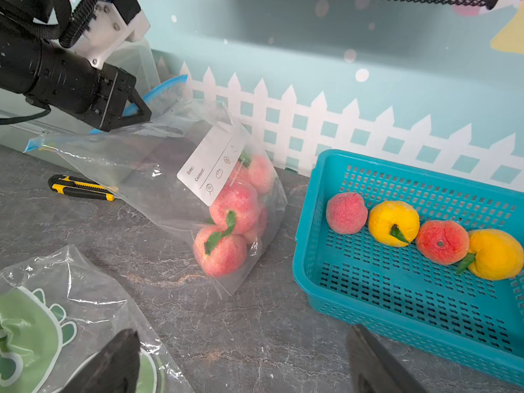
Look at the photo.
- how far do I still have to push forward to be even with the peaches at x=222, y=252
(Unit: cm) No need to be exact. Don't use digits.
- twenty-four centimetres
